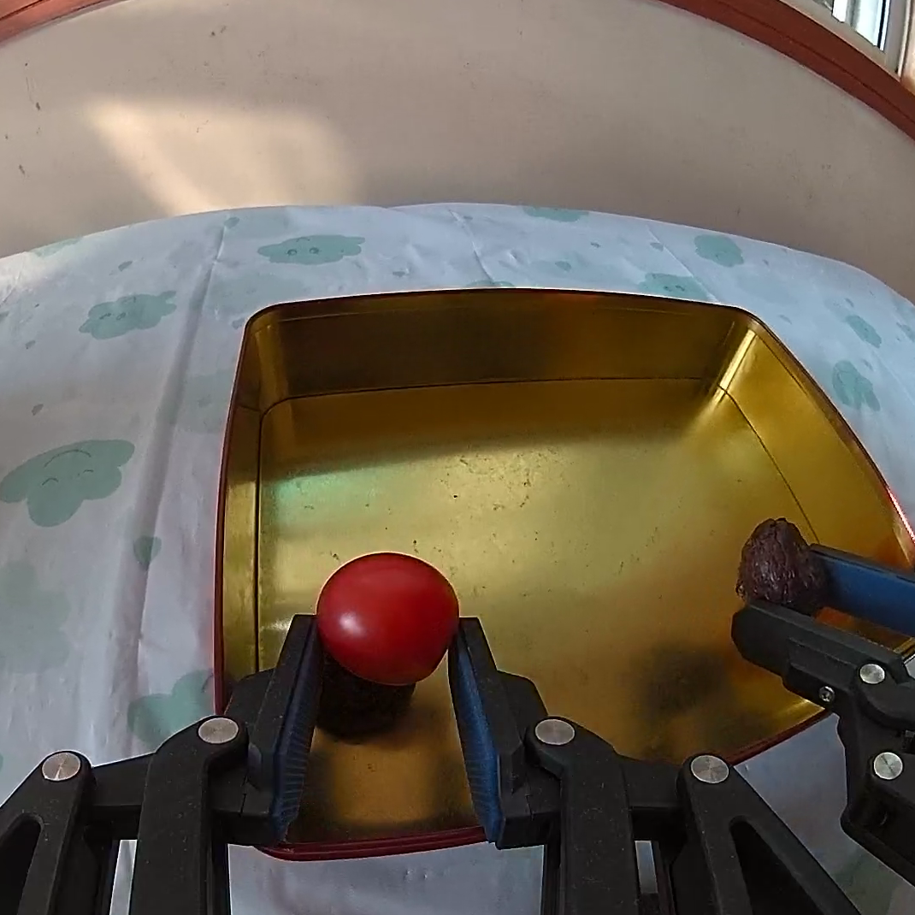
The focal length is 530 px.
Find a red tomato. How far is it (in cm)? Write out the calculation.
Location: (387, 610)
Opposite edges: (324, 585), (447, 647)
Apparent size = √((447 − 324)² + (647 − 585)²) = 138 px
Real size ≈ 2.9 cm
Distance = focal length × real size ÷ apparent size = 530 × 2.9 ÷ 138 = 11.1 cm
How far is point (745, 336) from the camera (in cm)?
20.4
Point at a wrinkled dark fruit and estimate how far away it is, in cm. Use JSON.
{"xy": [782, 572], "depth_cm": 11.0}
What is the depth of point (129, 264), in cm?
31.3
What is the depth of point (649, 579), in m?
0.170
